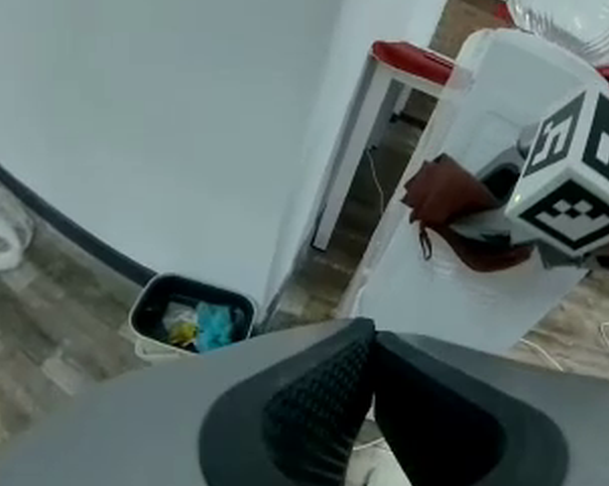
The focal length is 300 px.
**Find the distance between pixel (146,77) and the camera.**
about 0.464 metres

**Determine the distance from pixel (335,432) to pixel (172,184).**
about 0.586 metres

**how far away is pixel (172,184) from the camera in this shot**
about 0.585 metres

